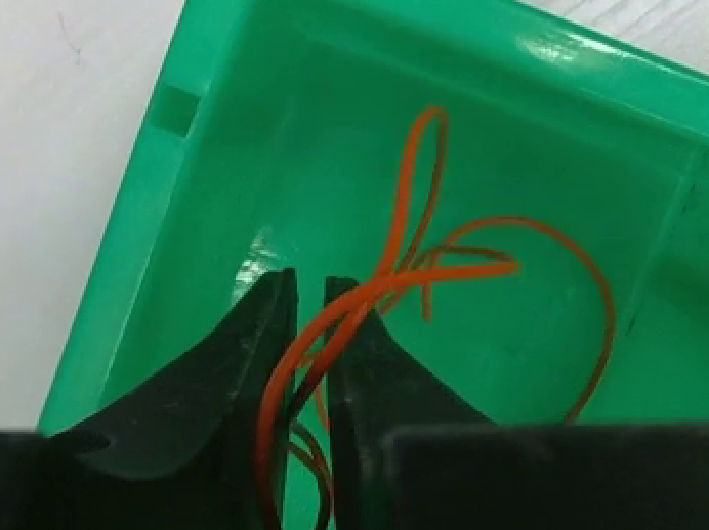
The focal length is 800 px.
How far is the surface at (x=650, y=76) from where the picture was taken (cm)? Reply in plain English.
The z-distance from the camera to the surface at (x=650, y=76) is 11.7 cm.
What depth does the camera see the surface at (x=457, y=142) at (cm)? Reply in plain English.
Looking through the camera, the surface at (x=457, y=142) is about 19.7 cm away.
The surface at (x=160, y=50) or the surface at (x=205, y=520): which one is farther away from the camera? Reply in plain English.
Of the surface at (x=160, y=50) and the surface at (x=205, y=520), the camera is farther from the surface at (x=160, y=50).
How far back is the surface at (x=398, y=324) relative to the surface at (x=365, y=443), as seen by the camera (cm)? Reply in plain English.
Taking the surface at (x=365, y=443) as the reference, the surface at (x=398, y=324) is farther away by 13.3 cm.
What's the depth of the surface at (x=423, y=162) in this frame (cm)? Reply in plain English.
The image puts the surface at (x=423, y=162) at a depth of 19.8 cm.
